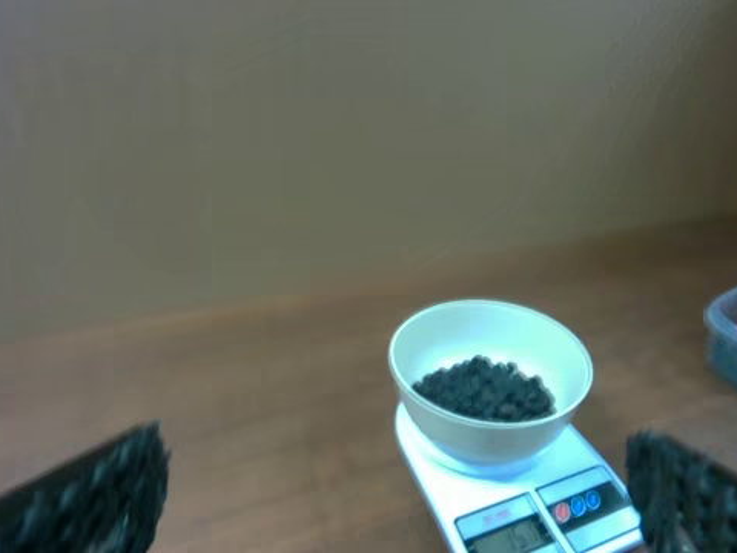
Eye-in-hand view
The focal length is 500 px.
Prompt: Can you tell me the distance from the gripper's fingers to the scale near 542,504?
(A) 34 centimetres
(B) 61 centimetres
(C) 18 centimetres
Response: A

Prompt: Looking at the image, how far left or right of the fingertips is the bowl near 461,329?
(A) right: 5 centimetres
(B) left: 5 centimetres
Response: A

Prompt: How far away from the viewer does the bowl near 461,329 sit?
(A) 104 centimetres
(B) 152 centimetres
(C) 49 centimetres
(D) 71 centimetres
Response: C

